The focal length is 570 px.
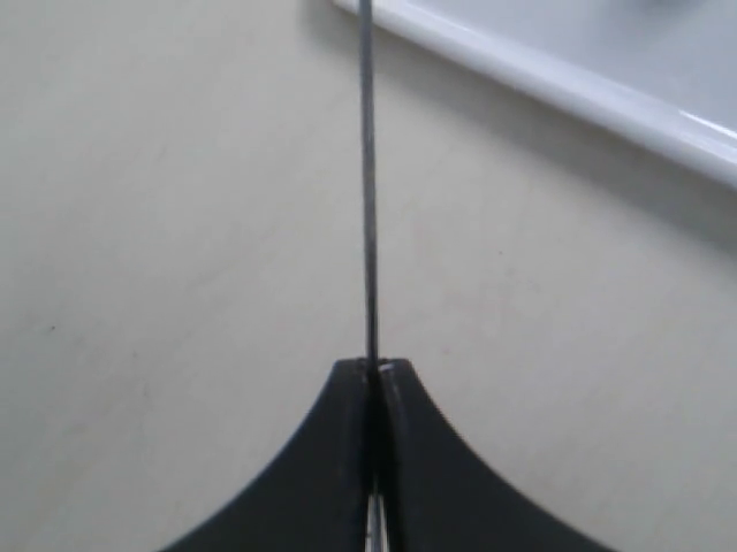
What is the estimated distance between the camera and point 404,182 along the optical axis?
202 mm

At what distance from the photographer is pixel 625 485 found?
147mm

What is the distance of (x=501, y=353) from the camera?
0.170m

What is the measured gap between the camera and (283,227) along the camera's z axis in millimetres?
215

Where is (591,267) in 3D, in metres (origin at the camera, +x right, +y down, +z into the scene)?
(0.067, 0.005, 0.169)

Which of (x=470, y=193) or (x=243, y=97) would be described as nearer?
(x=470, y=193)

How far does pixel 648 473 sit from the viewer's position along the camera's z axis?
147 millimetres

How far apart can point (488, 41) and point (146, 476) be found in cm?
19.6

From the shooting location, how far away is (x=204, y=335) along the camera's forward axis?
211 millimetres

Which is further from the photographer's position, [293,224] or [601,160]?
[293,224]

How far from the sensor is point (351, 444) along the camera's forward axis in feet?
0.271

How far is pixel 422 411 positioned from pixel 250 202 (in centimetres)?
15.0

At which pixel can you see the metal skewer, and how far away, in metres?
[369,173], 0.208 metres

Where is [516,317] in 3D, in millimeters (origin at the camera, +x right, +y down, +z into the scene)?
(46, 21, 172)

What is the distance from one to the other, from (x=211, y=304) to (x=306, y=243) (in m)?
0.044

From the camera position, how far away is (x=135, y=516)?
7.70 inches

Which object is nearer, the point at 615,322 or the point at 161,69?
the point at 615,322

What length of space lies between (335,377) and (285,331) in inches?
3.82
